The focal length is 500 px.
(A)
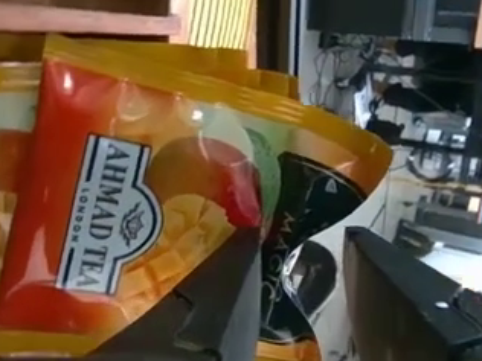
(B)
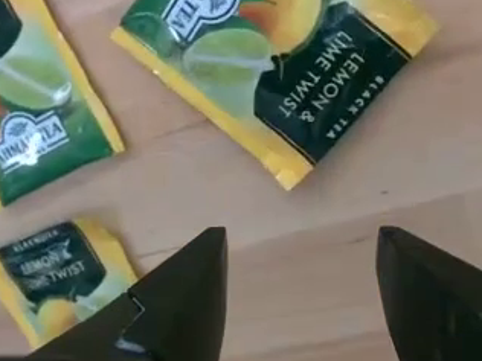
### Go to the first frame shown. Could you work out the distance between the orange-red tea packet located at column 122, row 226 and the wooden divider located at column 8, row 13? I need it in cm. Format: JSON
{"result_cm": 4.4}

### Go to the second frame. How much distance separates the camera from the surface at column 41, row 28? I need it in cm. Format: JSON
{"result_cm": 16.3}

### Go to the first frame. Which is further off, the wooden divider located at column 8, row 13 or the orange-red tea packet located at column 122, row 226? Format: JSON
{"result": "orange-red tea packet"}

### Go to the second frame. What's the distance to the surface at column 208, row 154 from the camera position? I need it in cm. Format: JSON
{"result_cm": 16.6}

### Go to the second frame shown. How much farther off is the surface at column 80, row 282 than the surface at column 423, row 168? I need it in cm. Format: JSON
{"result_cm": 4.6}

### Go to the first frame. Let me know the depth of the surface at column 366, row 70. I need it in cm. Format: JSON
{"result_cm": 297.5}

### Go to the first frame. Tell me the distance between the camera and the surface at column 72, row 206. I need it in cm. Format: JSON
{"result_cm": 9.8}

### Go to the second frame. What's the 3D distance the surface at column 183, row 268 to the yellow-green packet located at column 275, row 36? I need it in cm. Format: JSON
{"result_cm": 8.4}

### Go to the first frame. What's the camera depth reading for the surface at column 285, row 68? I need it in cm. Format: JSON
{"result_cm": 25.9}

